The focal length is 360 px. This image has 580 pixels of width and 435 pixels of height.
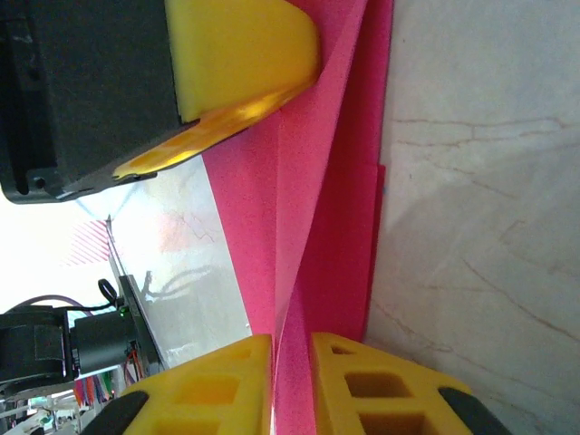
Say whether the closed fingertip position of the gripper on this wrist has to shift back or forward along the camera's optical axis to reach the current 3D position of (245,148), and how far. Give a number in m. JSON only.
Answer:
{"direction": "forward", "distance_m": 0.037}

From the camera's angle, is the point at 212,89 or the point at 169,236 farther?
the point at 169,236

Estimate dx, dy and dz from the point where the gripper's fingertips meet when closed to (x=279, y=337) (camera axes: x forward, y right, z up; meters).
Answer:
(0.013, -0.003, 0.000)

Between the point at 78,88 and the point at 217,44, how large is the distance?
0.104 ft

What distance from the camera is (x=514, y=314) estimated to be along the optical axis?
0.059 metres

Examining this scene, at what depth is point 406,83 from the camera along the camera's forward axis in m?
0.073

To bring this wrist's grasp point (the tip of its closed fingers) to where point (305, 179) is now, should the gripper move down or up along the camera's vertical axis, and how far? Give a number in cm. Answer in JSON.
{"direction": "up", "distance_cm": 4.5}

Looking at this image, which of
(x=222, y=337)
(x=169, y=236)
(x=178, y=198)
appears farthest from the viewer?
(x=169, y=236)

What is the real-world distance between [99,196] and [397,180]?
69.3 centimetres

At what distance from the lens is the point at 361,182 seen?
0.083m

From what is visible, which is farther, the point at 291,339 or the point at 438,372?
the point at 291,339

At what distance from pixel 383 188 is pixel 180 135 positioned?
48 millimetres

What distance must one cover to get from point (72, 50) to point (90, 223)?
0.674 metres

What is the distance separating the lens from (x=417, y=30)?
6.9 centimetres

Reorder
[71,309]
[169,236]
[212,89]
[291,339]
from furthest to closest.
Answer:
[71,309], [169,236], [291,339], [212,89]

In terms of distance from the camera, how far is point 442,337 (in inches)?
2.80

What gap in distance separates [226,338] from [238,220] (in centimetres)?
7.3

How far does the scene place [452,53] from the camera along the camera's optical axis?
0.209 feet

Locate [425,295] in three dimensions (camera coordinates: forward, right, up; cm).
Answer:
(7.4, 2.9, -1.6)

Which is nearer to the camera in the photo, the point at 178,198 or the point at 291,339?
the point at 291,339

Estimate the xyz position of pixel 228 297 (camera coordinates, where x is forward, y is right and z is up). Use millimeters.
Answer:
(169, -27, -38)

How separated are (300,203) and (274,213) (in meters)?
0.023

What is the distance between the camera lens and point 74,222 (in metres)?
0.650

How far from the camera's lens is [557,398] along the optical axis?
0.055 meters

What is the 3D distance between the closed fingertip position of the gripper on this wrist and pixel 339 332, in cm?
1.4

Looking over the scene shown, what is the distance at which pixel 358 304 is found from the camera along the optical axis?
0.088 m

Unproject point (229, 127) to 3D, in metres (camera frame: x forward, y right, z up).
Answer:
(0.099, -0.016, 0.025)
